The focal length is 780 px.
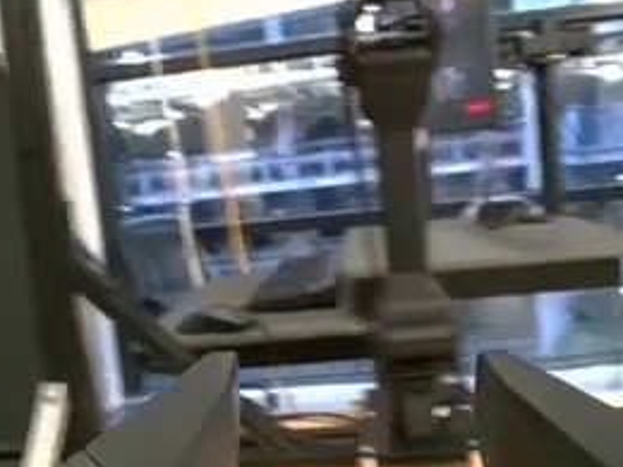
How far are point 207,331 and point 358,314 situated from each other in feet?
0.80

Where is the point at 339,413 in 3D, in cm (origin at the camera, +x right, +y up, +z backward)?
(3.2, -21.2, -91.6)

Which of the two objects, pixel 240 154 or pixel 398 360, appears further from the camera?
pixel 240 154

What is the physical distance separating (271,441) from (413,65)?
0.41 meters

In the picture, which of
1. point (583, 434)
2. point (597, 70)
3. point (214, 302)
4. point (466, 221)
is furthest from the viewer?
point (597, 70)

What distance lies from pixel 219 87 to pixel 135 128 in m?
0.46

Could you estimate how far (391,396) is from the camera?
2.628 feet

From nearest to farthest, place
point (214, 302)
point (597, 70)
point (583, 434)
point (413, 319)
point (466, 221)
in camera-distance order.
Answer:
1. point (583, 434)
2. point (413, 319)
3. point (214, 302)
4. point (466, 221)
5. point (597, 70)

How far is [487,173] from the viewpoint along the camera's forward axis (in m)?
3.02

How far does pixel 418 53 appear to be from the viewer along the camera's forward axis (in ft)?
2.33

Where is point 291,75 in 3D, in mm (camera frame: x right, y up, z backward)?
(-99, 744, -3695)

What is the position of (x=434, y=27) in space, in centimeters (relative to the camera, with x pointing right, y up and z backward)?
(11.0, 18.5, -70.7)

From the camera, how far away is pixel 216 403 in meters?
0.09

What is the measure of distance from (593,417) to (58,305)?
0.77 meters

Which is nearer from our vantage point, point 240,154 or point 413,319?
point 413,319

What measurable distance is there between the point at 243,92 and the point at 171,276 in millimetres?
976

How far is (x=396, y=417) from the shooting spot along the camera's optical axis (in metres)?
0.81

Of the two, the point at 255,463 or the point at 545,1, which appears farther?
the point at 545,1

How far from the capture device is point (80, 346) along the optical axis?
31.75 inches

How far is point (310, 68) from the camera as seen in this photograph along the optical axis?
3.68 m

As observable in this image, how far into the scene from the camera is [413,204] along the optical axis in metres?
0.75

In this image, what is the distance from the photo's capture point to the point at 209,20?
3663mm

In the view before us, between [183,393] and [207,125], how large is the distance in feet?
12.30
